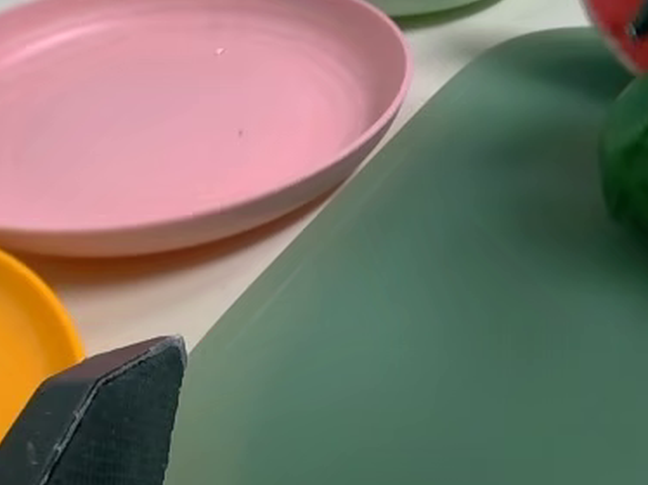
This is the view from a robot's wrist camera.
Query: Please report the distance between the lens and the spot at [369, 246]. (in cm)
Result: 21.6 cm.
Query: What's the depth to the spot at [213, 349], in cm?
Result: 18.9 cm.
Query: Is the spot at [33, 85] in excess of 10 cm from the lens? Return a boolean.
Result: True
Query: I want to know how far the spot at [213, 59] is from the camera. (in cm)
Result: 32.0 cm.
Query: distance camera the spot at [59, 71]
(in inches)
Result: 12.6 in.
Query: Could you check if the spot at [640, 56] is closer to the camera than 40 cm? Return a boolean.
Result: True
